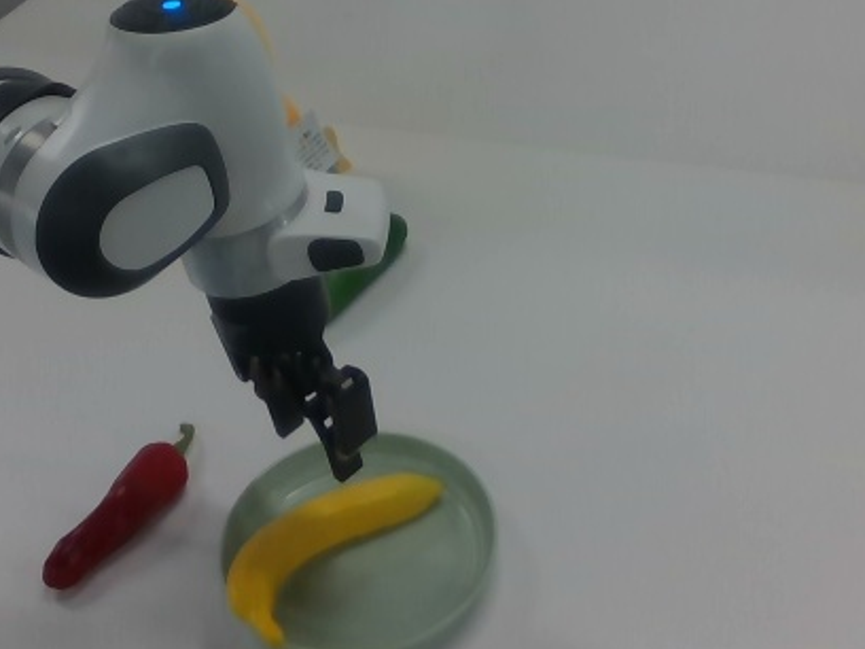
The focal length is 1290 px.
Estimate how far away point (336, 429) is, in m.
0.81
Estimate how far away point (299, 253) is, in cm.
74.8
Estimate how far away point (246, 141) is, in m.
0.71
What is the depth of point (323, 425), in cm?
83.3
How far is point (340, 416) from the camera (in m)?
0.80
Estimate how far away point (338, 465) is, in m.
0.86
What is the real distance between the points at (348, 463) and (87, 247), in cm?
28.7
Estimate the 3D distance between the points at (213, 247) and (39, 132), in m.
0.12
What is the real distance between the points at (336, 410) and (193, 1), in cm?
27.1
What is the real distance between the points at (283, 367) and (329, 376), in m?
0.04
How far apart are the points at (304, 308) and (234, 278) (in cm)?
5.6
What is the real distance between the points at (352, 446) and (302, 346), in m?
0.08
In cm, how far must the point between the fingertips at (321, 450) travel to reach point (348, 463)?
4.7
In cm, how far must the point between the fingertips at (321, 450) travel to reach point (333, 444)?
6.1
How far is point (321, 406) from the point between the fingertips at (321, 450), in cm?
7.5
